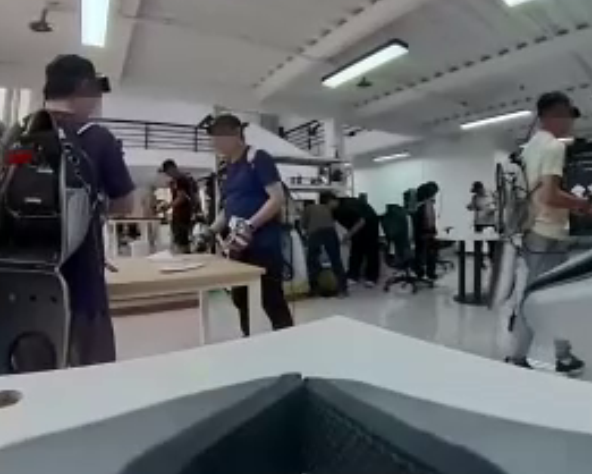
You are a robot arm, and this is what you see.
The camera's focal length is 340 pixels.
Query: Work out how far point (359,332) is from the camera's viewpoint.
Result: 73 cm
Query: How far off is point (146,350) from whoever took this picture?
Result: 262 cm
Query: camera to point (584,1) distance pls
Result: 214 cm
